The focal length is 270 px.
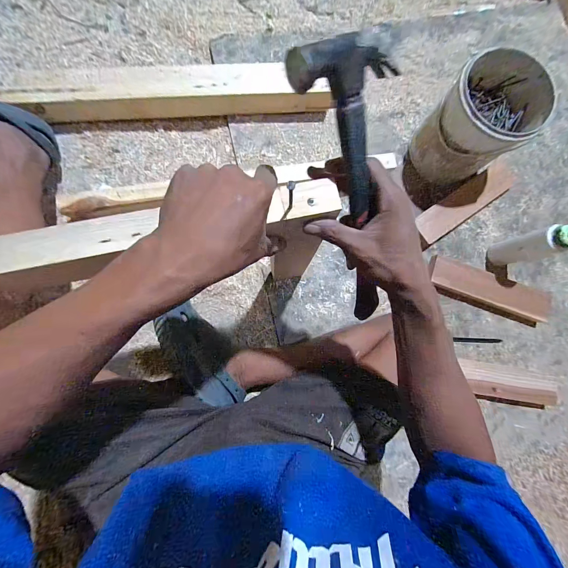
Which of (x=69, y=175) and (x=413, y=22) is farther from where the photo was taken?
(x=413, y=22)

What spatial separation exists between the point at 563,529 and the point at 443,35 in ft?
4.023

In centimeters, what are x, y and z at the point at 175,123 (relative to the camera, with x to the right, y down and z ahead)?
(-25.0, -37.1, 62.1)

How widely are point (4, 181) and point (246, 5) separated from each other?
687 millimetres

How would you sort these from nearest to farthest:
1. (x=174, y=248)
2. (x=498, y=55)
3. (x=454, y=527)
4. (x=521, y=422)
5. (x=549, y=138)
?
(x=174, y=248)
(x=454, y=527)
(x=498, y=55)
(x=521, y=422)
(x=549, y=138)

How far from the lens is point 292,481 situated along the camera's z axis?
320mm

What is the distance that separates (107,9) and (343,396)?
1.002 m

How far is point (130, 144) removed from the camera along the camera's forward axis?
59.9cm

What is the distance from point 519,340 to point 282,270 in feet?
1.902

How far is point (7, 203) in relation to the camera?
17.77 inches

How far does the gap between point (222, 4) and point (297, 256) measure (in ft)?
2.182

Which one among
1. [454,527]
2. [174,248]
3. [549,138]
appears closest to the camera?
[174,248]

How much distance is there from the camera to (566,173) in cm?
66.9

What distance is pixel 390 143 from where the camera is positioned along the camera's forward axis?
0.656m

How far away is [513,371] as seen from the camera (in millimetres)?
619

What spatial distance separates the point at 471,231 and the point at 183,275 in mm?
700

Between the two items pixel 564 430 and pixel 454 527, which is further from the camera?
pixel 564 430

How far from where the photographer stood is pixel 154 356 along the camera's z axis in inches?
22.03

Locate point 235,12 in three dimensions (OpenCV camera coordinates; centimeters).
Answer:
(-12.2, -67.9, 67.3)

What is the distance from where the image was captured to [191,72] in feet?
1.893

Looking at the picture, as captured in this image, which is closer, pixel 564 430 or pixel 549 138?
pixel 564 430

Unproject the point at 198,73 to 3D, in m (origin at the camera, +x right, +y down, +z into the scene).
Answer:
(-0.185, -0.454, 0.581)

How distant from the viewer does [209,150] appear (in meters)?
0.627
